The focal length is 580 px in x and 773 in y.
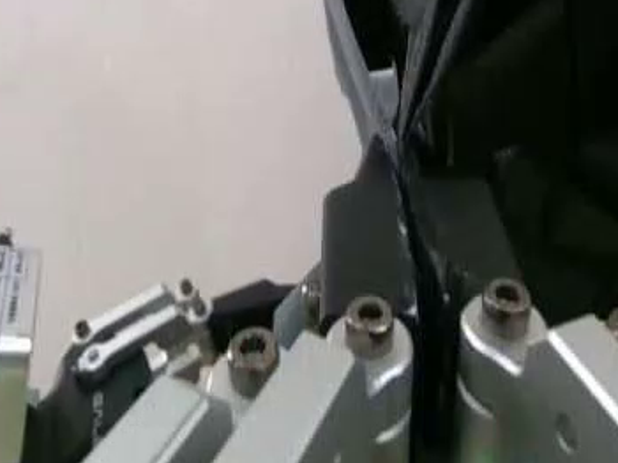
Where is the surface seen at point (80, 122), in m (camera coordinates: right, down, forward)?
(-0.215, -0.077, 0.545)

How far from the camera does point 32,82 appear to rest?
1.873ft

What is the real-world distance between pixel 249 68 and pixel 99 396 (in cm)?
25.3

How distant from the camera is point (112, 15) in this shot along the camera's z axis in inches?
19.98

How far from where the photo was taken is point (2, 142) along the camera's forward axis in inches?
23.85

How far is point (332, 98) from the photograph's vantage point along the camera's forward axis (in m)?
0.412

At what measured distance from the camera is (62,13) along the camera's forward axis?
537mm

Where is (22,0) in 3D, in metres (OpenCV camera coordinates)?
(-0.282, -0.170, 0.562)

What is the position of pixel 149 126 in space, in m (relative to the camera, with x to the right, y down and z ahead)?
(-0.139, -0.069, 0.504)

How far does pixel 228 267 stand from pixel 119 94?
0.158m

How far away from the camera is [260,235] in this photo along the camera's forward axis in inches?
18.10

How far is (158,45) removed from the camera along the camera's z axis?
486mm

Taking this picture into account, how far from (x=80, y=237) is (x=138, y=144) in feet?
0.350

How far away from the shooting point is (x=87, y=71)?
532mm

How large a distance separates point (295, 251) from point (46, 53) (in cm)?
30.1

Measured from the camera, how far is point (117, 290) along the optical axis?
550 mm
